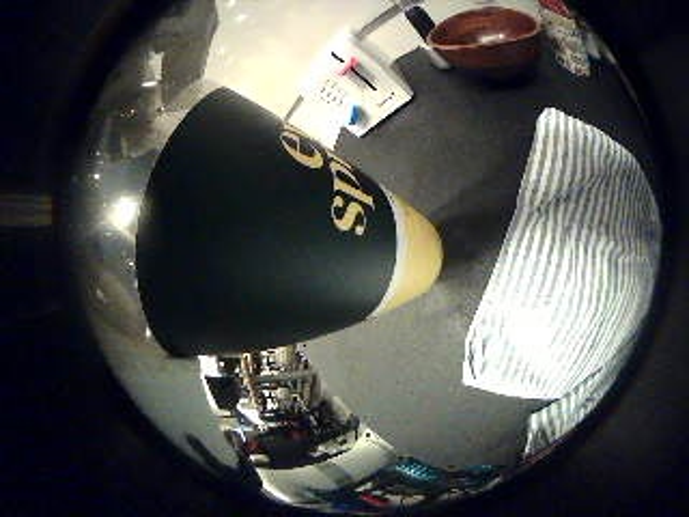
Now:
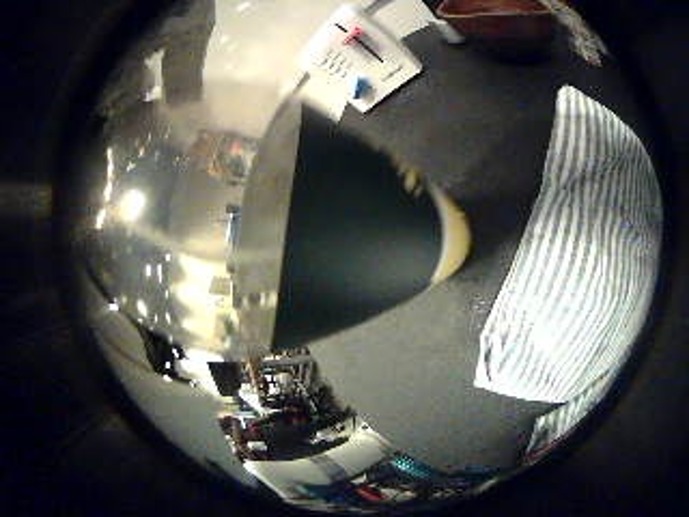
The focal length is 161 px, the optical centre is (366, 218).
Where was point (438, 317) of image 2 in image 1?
[426, 325]
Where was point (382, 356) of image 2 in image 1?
[377, 362]
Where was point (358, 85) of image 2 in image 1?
[353, 112]
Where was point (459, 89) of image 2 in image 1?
[447, 115]
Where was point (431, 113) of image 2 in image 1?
[421, 138]
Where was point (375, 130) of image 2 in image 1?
[369, 153]
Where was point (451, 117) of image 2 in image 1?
[438, 143]
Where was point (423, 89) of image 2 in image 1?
[414, 114]
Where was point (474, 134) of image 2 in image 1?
[458, 160]
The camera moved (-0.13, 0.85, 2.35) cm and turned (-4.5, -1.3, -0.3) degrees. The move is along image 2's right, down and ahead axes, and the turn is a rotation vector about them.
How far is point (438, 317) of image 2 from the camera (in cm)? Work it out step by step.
Same point in image 1: (426, 325)
Lens distortion: too large to triangulate
Depth by eye ~ 14.0 cm
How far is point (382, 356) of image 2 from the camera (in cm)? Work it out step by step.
Same point in image 1: (377, 362)
Lens distortion: too large to triangulate
Depth by eye ~ 17.1 cm
